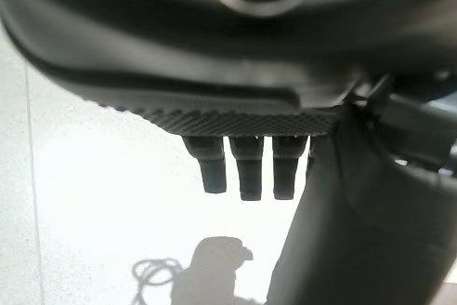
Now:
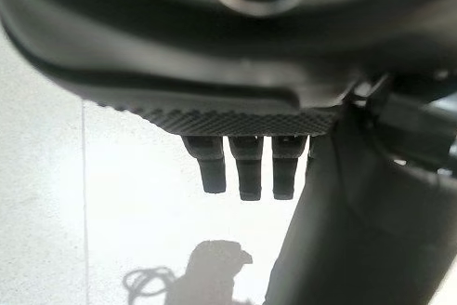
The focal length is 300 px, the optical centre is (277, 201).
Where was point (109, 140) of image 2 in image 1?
[57, 134]
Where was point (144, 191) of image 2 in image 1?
[95, 182]
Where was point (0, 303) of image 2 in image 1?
out of view
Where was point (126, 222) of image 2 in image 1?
[78, 213]
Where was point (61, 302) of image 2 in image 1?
[16, 293]
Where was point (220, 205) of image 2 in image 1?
[173, 193]
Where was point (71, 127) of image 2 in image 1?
[17, 122]
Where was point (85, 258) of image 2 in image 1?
[38, 250]
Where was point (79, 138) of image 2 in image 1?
[26, 132]
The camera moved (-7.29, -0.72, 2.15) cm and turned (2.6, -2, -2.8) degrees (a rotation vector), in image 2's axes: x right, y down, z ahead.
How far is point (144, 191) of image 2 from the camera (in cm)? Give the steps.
Same point in image 1: (95, 182)
Lens distortion: small
Corrected for the turn = (95, 182) rotated by (-2.6, 2, 2.8) degrees = (110, 187)
Disparity in x = 110 − 144 = -34 px
Pixels from centre = 110 − 277 = -167 px
Depth = (focal length × move right − pixels from centre × move ahead) / disparity = (300 × (-7.29) − (-167) × 2.15) / (-34) = (-2187 − (-359.05)) / (-34) = -1827.95 / (-34) = 53.8 cm
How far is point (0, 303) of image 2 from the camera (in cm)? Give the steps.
Same point in image 1: out of view, so can't triangulate
Depth by eye ≈ 43.3 cm
